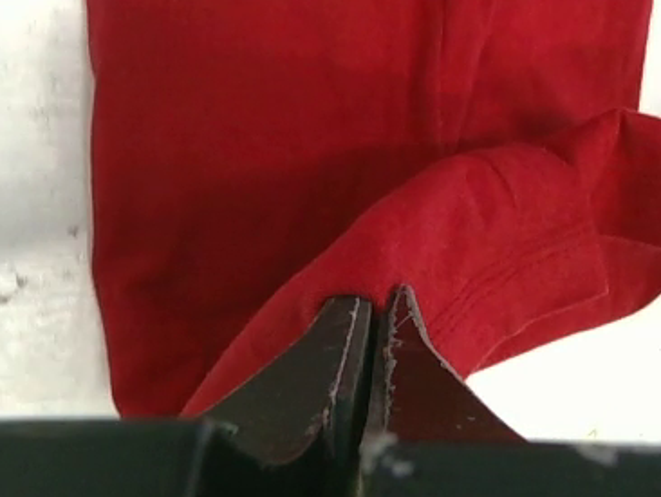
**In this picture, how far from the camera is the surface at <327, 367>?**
approx. 96 millimeters

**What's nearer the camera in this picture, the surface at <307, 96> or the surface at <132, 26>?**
the surface at <132, 26>

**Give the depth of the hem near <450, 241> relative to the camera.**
approx. 181 millimeters

